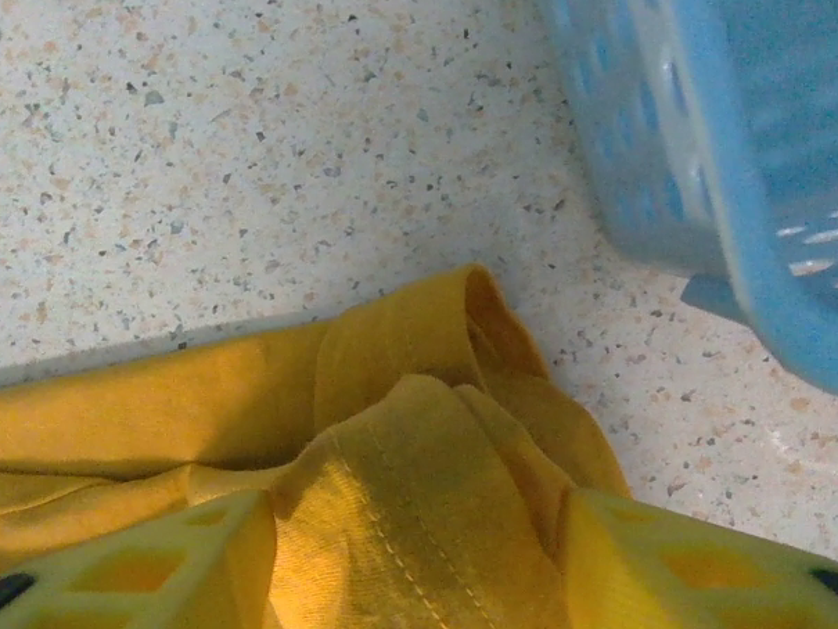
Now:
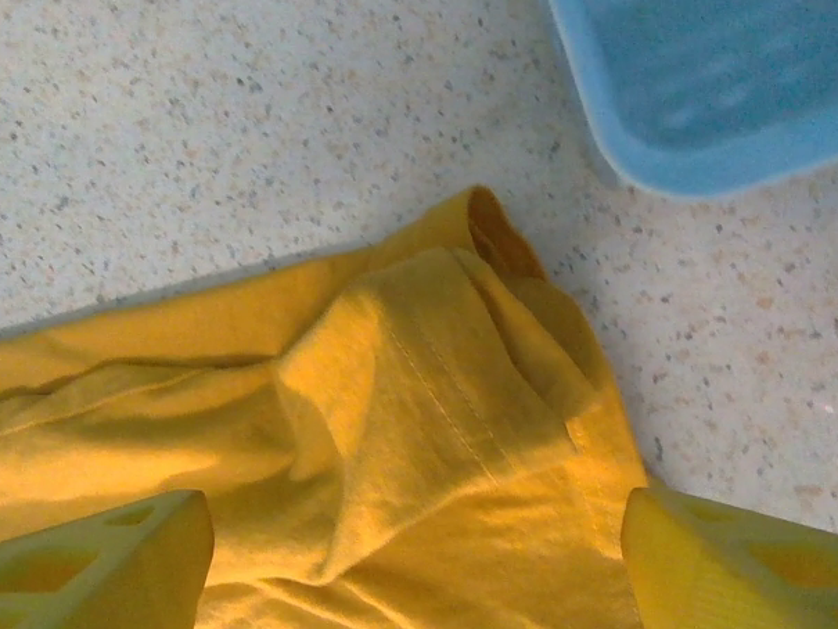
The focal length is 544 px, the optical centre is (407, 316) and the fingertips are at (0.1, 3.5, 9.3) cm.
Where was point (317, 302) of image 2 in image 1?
[245, 394]
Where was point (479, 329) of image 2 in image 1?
[509, 527]
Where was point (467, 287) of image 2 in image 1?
[490, 460]
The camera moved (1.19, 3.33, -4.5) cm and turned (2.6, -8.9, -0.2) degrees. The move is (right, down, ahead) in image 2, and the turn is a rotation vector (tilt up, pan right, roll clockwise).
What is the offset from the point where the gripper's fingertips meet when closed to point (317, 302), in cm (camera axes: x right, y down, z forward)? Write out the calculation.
In image 1: (245, 394)
Lens distortion: small
Corrected for the turn = (245, 394) rotated by (-2.6, 8.9, 0.2) degrees = (332, 416)
Shift in y = 416 − 302 = 114 px
Pixels from centre = 416 − 316 = 100 px
Depth = (focal length × move down − pixels from centre × move ahead) ÷ shift = (544 × 3.33 − 100 × (-4.5)) ÷ 114 = (1811.52 − (-450)) ÷ 114 = 2261.52 ÷ 114 = 19.8 cm
Right of the camera = (x − centre x) × depth ÷ focal length = (317 − 407) × 19.8 ÷ 544 = -3.3 cm
Down from the camera = (y − centre y) × depth ÷ focal length = (302 − 316) × 19.8 ÷ 544 = -0.5 cm
Offset = (right, down, depth) − fingertips = (-3.3, -0.5, 19.8) − (0.1, 3.5, 9.3) = (-3.4, -4.0, 10.5) cm
Would the fingertips close on that exact spot? no
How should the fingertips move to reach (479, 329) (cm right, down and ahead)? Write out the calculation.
In image 1: (509, 527)
Lens distortion: small
Corrected for the turn = (509, 527) rotated by (-2.6, 8.9, 0.2) degrees = (602, 566)
Shift in y = 566 − 329 = 237 px
Pixels from centre = 566 − 316 = 250 px
Depth = (focal length × move down − pixels from centre × move ahead) ÷ shift = (544 × 3.33 − 250 × (-4.5)) ÷ 237 = (1811.52 − (-1125)) ÷ 237 = 2936.52 ÷ 237 = 12.4 cm
Right of the camera = (x − centre x) × depth ÷ focal length = (479 − 407) × 12.4 ÷ 544 = 1.6 cm
Down from the camera = (y − centre y) × depth ÷ focal length = (329 − 316) × 12.4 ÷ 544 = 0.3 cm
Offset = (right, down, depth) − fingertips = (1.6, 0.3, 12.4) − (0.1, 3.5, 9.3) = (1.5, -3.2, 3.1) cm
Would the fingertips close on that exact spot? no
